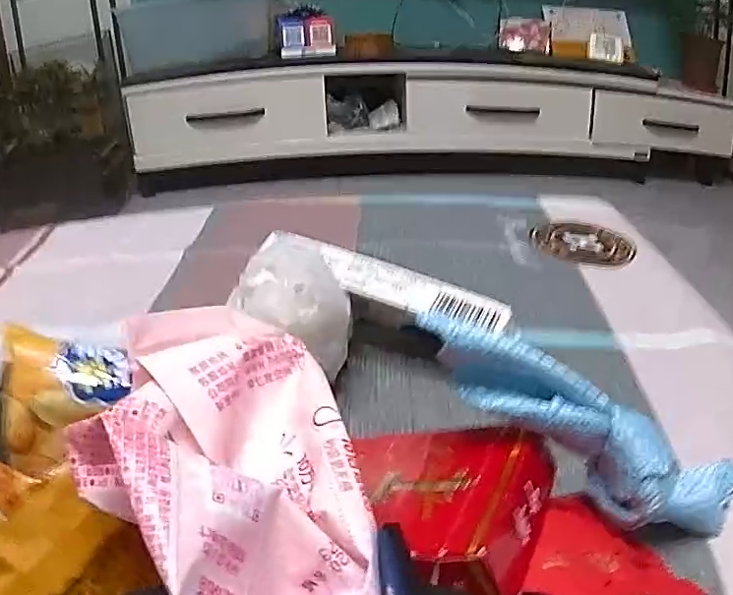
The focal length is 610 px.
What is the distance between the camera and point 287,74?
67.47 inches

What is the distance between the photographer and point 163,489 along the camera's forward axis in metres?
0.098

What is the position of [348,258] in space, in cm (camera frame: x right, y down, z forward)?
(-0.9, -2.0, 31.0)

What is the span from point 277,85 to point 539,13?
38.17 inches

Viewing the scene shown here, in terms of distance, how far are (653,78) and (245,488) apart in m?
2.156

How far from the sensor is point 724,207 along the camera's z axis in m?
1.810

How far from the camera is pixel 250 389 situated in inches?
4.82

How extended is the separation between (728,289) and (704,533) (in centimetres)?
132.5

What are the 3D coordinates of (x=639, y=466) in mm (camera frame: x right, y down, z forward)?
(86, 49, 170)

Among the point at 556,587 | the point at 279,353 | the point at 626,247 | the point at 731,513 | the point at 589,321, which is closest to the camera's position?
the point at 279,353

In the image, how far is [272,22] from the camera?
1742 mm

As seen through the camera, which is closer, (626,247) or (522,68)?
(626,247)

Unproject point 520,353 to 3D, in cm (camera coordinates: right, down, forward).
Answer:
(4.5, 1.5, 17.3)

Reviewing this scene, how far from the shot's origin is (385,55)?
1.763m

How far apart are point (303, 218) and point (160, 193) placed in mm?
1538

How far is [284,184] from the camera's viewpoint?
72.53 inches

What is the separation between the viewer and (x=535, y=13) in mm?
1924

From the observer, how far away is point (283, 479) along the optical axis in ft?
0.369

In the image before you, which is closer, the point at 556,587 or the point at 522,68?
the point at 556,587

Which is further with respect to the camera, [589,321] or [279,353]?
[589,321]

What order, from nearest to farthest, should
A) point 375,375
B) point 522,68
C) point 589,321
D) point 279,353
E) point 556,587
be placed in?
1. point 279,353
2. point 556,587
3. point 375,375
4. point 589,321
5. point 522,68

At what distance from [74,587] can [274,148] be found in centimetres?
177.7

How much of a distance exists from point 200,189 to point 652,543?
5.964 ft
